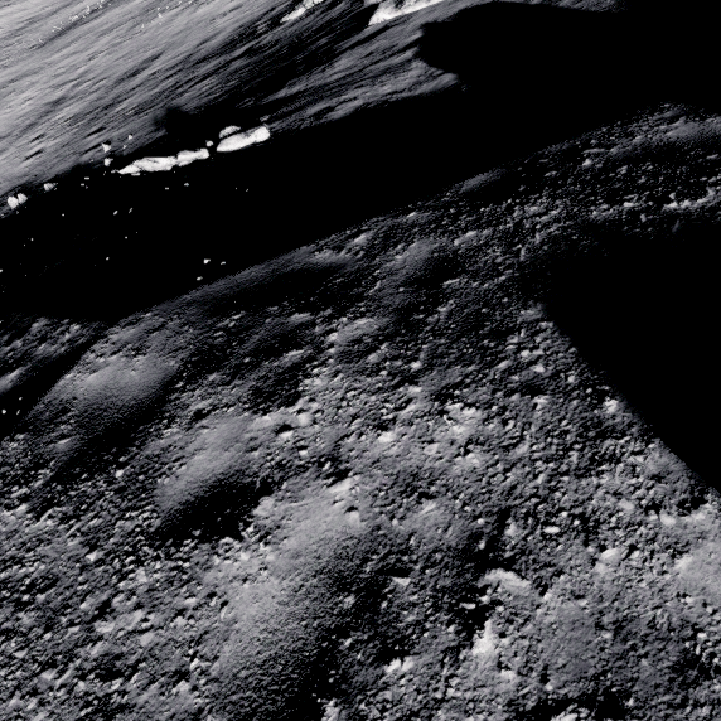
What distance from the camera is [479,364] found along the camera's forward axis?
2.57m

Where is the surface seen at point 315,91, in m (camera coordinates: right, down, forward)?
(-1.22, -7.42, 10.88)

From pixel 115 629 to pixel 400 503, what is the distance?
1.63 meters

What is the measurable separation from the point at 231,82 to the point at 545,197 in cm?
1757

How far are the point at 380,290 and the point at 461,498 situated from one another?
1800 mm

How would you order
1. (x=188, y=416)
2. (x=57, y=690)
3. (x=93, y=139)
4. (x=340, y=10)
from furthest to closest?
(x=93, y=139)
(x=340, y=10)
(x=188, y=416)
(x=57, y=690)

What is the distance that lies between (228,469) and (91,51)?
150ft

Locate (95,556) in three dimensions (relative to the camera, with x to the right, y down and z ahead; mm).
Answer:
(-1576, 1166, 2448)

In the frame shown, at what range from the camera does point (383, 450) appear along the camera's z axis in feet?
7.74

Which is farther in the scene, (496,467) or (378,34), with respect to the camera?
(378,34)

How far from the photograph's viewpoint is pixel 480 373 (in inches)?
99.2

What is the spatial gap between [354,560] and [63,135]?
99.2ft

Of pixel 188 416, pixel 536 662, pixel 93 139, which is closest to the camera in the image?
pixel 536 662

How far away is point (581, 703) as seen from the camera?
5.07ft

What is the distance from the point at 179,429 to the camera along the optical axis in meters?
2.87

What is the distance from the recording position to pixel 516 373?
246 cm

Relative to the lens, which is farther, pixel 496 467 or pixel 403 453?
pixel 403 453

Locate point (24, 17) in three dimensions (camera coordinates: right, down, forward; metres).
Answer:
(-47.18, -48.27, 55.29)

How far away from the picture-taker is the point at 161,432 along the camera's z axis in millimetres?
2890

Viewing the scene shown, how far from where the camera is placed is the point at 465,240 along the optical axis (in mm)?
3503

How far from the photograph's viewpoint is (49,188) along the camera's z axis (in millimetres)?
16708

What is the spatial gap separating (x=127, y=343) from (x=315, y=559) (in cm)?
268

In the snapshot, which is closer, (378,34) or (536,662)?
(536,662)
